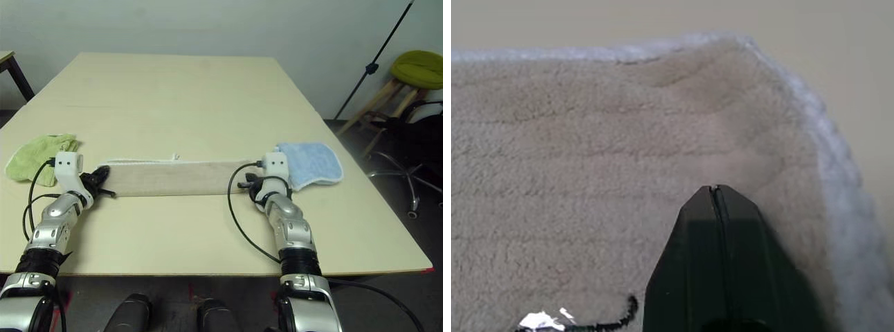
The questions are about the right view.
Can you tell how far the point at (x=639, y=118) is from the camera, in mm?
147 mm.
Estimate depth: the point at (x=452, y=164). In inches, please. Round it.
6 in.
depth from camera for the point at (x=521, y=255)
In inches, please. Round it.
5 in.
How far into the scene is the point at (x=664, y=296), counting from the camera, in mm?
89 mm.
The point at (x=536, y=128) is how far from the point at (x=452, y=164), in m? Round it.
0.03 m.
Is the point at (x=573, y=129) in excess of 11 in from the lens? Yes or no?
No.
